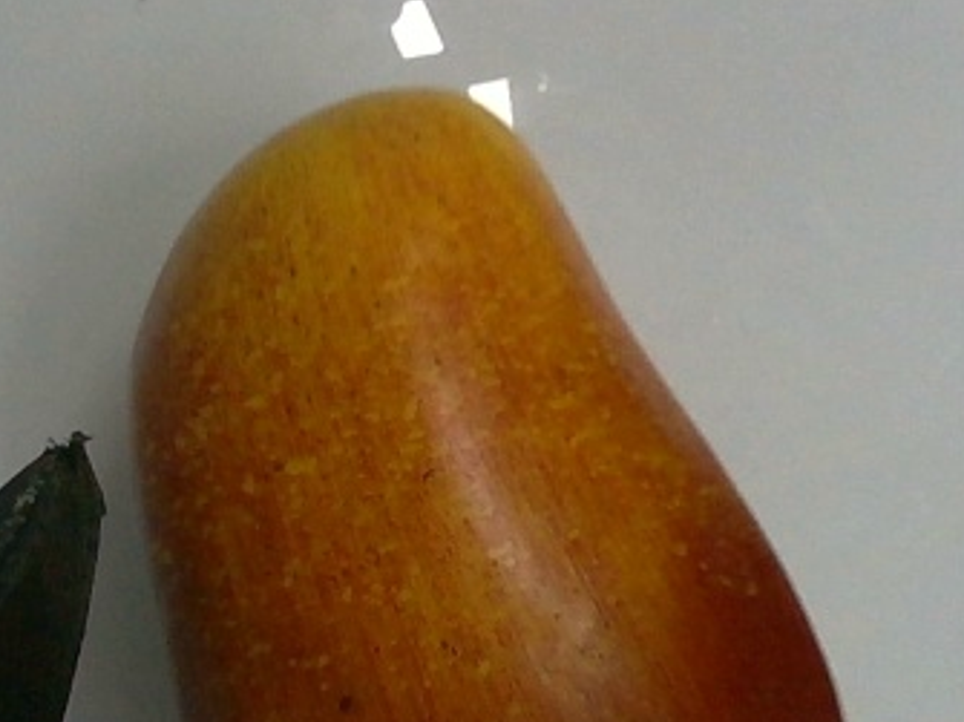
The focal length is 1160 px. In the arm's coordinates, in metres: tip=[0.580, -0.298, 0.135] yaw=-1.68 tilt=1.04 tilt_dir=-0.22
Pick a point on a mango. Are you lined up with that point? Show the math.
Mango: at (490, 640)
Spot straight below the gripper: (561, 497)
Error right in the image ~ -0.007 m
Error up in the image ~ -0.012 m
Image right, in the arm's axes = (cos(yaw), sin(yaw)) = (cos(-1.68), sin(-1.68)) = (-0.109, -0.994)
Image up, in the arm's axes = (-sin(yaw), cos(yaw)) = (0.994, -0.109)
Move = error right * image right + error up * image up = -0.007 * (-0.109, -0.994) + (-0.012) * (0.994, -0.109) = (-0.011, 0.008) m
Target = tip + move = (0.580, -0.298) + (-0.011, 0.008) = (0.569, -0.290) m
Distance to move = sqrt((-0.011)**2 + 0.008**2) = 0.014 m
Lined up (within 0.02 m)? 0.014 < 0.02, so yes
